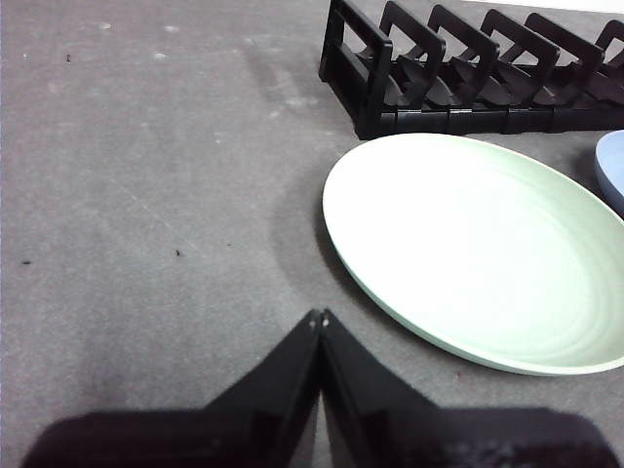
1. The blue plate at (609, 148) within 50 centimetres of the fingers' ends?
Yep
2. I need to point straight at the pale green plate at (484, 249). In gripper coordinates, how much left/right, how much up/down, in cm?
10.5 centimetres to the right / 3.6 centimetres down
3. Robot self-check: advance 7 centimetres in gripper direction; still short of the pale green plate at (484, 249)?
Yep
